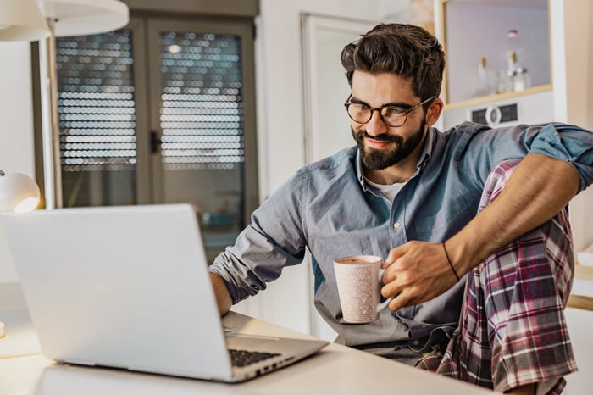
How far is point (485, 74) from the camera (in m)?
2.55
